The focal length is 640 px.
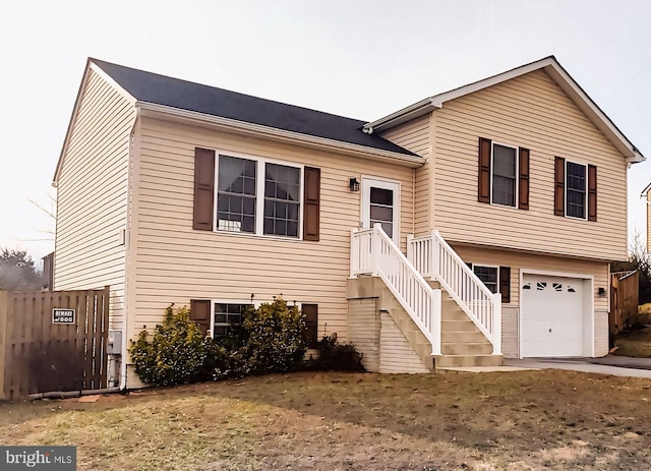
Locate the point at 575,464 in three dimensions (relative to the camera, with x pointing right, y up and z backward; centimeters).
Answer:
(229, -210, -591)

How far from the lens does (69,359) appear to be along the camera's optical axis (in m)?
10.5

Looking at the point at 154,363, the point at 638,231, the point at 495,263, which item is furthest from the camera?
the point at 638,231

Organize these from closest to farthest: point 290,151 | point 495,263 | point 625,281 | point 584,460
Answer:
point 584,460, point 290,151, point 495,263, point 625,281

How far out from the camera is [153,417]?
7.95 metres

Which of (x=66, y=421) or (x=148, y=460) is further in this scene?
(x=66, y=421)

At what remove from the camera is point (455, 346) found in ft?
37.8

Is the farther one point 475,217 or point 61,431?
point 475,217

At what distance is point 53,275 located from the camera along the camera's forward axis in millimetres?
17312

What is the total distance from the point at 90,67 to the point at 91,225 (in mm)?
3936

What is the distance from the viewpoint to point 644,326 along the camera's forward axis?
22156 millimetres

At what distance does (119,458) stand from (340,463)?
217 cm

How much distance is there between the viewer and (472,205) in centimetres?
1486

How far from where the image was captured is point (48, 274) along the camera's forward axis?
2109 cm

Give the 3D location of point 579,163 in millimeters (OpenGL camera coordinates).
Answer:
(6695, 1905, -17000)

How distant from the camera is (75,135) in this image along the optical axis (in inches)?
631

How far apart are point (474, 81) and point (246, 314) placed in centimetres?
746

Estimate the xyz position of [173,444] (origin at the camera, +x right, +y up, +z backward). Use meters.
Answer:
(-1.58, -2.16, -6.68)

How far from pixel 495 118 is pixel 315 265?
5865mm

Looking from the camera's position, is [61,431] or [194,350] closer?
[61,431]

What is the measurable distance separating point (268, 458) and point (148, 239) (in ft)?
20.2

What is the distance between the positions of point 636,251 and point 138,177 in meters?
28.6

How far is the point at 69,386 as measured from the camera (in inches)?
415
